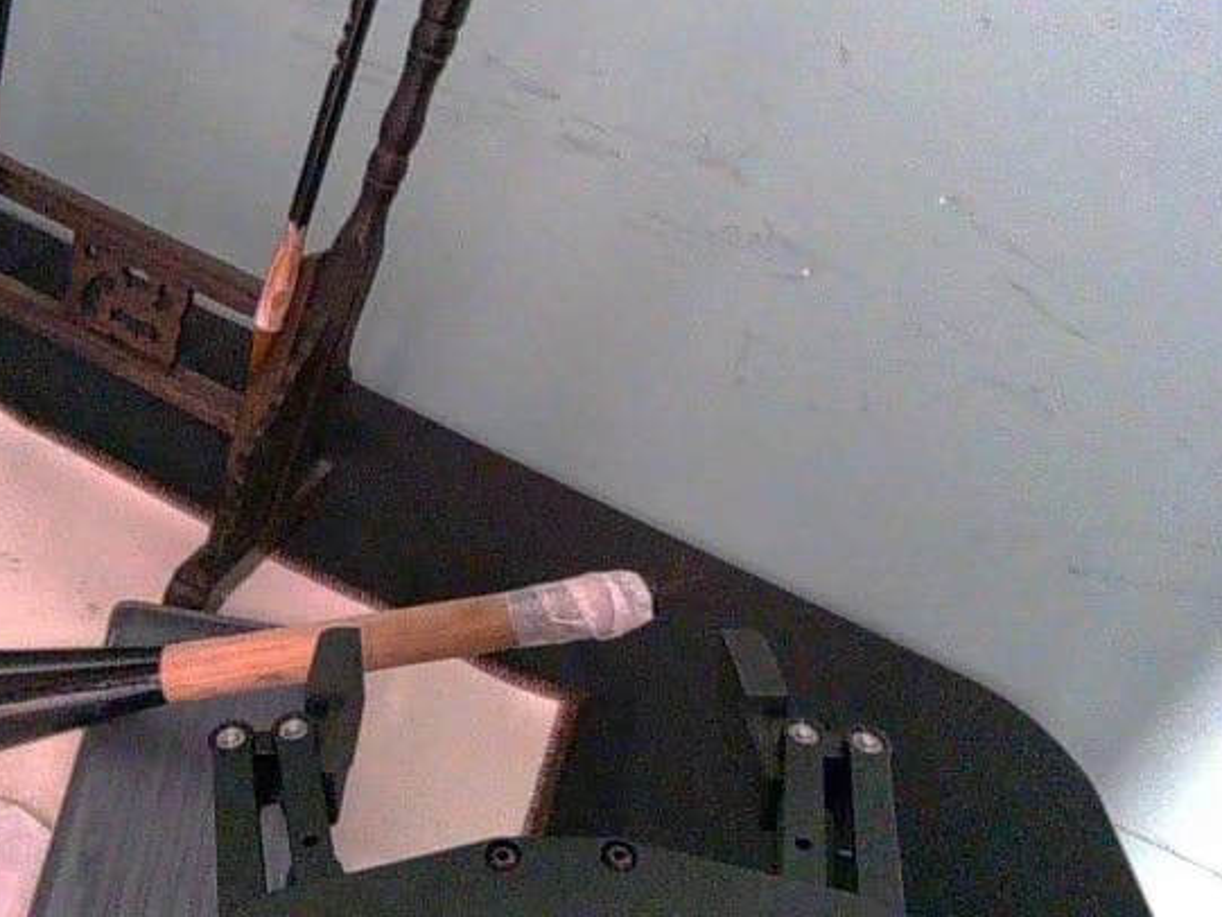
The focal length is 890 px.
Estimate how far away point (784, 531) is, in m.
0.464
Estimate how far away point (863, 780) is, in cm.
12.9
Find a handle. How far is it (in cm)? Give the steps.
Pixel: (608, 601)
Edges: (161, 670), (650, 598)
Apparent span = sqrt((650 - 161)^2 + (670 - 598)^2) = 494 px
True span ≈ 11.4 cm
Distance from the camera = focal length * true span / apparent span = 890 * 11.4 / 494 = 20.5 cm
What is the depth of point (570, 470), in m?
0.486
